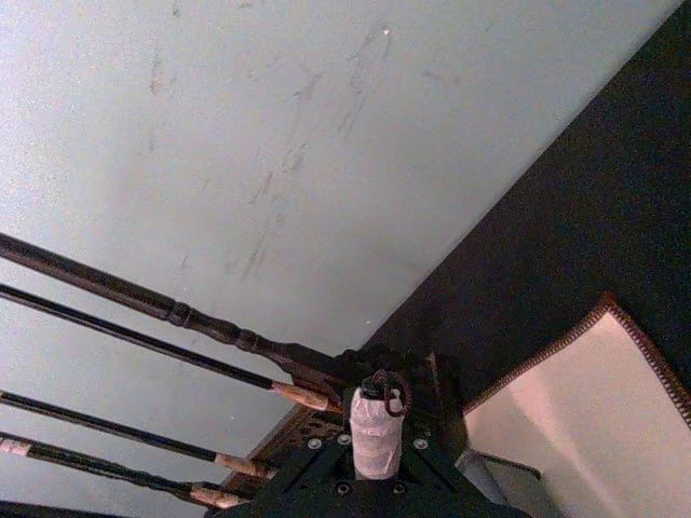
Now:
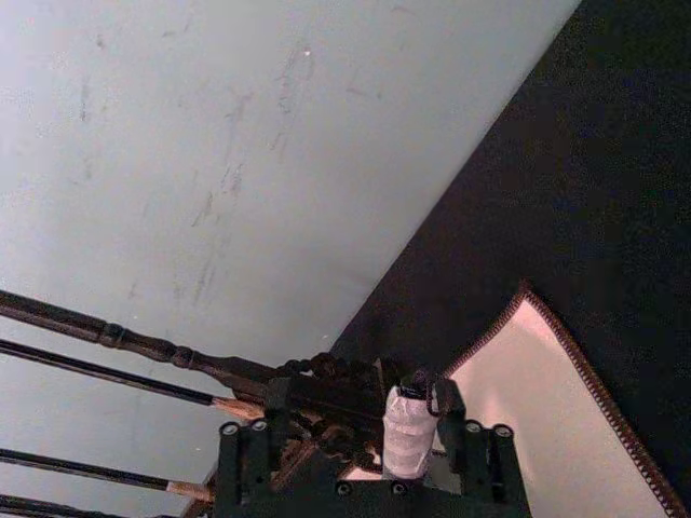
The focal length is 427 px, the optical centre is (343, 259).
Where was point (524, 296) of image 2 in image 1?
[607, 308]
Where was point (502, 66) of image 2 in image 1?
[594, 54]
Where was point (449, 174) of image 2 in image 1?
[519, 167]
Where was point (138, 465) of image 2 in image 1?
[174, 428]
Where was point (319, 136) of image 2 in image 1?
[387, 119]
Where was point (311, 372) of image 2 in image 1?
[367, 364]
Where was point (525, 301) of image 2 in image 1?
[608, 314]
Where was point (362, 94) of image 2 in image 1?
[438, 78]
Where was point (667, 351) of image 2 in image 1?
out of view
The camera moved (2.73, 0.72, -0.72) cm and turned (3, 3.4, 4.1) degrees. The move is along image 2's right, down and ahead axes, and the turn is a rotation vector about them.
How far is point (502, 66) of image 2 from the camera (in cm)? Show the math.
Match in image 1: (594, 54)
Lens distortion: small
With the camera's turn undone = (594, 54) rotated by (-3, -3.4, -4.1) degrees = (542, 71)
Disparity in x = 542 − 502 = 40 px
Pixels from centre = 542 − 343 = 199 px
Depth = (focal length × move right − pixels from centre × move ahead) ÷ disparity = (427 × 2.73 − 199 × (-0.72)) ÷ 40 = (1165.71 − (-143.28)) ÷ 40 = 1308.99 ÷ 40 = 32.7 cm
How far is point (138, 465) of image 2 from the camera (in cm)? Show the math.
Match in image 1: (174, 428)
Lens distortion: small
With the camera's turn undone = (174, 428) rotated by (-3, -3.4, -4.1) degrees = (154, 472)
Disparity in x = 154 − 138 = 16 px
Pixels from centre = 154 − 343 = -189 px
Depth = (focal length × move right − pixels from centre × move ahead) ÷ disparity = (427 × 2.73 − (-189) × (-0.72)) ÷ 16 = (1165.71 − 136.08) ÷ 16 = 1029.63 ÷ 16 = 64.4 cm
